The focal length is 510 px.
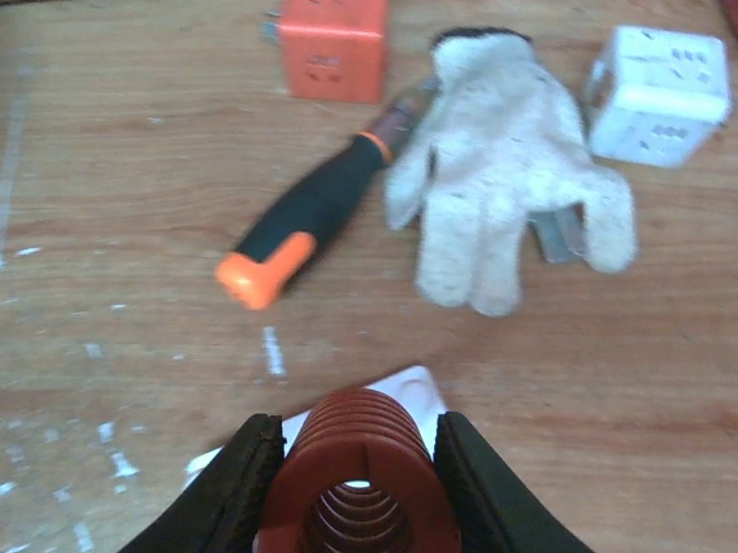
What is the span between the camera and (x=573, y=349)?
10.53 inches

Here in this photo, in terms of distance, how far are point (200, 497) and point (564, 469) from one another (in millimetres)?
225

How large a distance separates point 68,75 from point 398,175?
242 mm

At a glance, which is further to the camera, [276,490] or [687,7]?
[687,7]

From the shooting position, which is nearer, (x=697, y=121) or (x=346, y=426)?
(x=346, y=426)

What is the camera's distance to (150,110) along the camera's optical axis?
324 millimetres

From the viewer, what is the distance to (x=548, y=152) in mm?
262

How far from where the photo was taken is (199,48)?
13.55 inches

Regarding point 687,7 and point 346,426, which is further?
point 687,7

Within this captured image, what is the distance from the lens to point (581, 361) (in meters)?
0.265

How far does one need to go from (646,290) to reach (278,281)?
7.88 inches

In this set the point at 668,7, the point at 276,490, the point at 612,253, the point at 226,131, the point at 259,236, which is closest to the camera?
the point at 276,490

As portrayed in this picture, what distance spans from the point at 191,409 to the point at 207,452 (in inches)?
0.90

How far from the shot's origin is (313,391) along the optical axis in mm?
258

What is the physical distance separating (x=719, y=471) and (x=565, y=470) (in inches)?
2.88

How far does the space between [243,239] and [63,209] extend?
130 millimetres

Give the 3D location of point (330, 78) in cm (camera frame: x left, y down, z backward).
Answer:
(2.4, -12.2, -30.6)

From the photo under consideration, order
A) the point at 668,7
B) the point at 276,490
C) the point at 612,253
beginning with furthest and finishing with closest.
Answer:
the point at 668,7 → the point at 612,253 → the point at 276,490

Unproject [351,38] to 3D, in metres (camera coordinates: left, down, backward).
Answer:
(0.010, -0.132, -0.276)

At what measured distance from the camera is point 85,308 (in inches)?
10.73

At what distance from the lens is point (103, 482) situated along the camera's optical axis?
0.240 m

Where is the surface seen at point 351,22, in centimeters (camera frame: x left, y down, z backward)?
(1.0, -14.1, -27.5)

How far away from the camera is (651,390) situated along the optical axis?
26.0 cm
